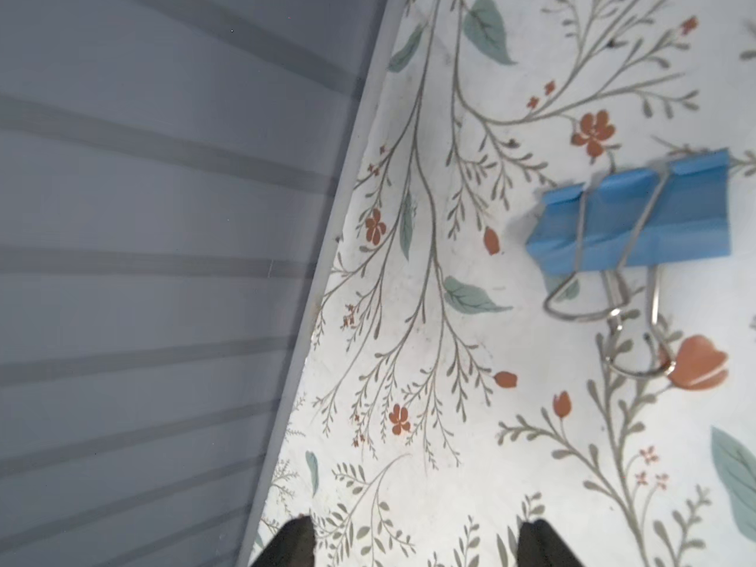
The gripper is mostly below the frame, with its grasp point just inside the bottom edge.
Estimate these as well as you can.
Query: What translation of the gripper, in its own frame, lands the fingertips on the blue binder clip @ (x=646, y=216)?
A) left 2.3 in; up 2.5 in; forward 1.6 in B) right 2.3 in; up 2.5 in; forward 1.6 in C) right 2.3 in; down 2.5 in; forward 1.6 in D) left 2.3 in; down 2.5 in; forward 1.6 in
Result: B
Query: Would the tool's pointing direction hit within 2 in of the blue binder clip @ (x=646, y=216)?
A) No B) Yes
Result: A
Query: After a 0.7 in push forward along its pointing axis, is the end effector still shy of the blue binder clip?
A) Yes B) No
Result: A
